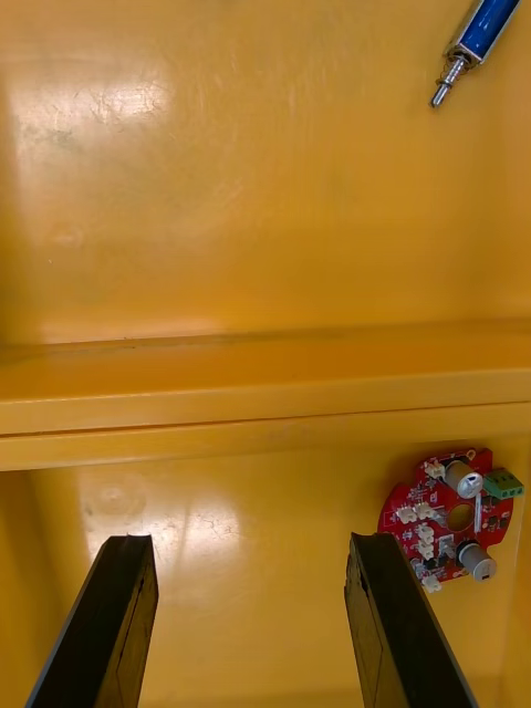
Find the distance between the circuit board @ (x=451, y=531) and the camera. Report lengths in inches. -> It's about 10.4 in away.
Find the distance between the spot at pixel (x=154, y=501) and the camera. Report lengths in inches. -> It's about 10.2 in away.
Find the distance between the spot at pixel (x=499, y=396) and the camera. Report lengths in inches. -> It's about 7.1 in away.
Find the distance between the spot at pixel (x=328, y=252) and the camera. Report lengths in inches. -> It's about 8.8 in away.
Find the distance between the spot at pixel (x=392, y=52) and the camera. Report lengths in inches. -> It's about 7.9 in away.
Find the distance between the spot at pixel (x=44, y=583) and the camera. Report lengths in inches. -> It's about 10.4 in away.
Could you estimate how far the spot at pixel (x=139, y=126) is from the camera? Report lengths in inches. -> Looks like 8.1 in.
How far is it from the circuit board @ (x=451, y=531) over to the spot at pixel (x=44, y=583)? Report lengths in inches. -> About 9.9 in apart.
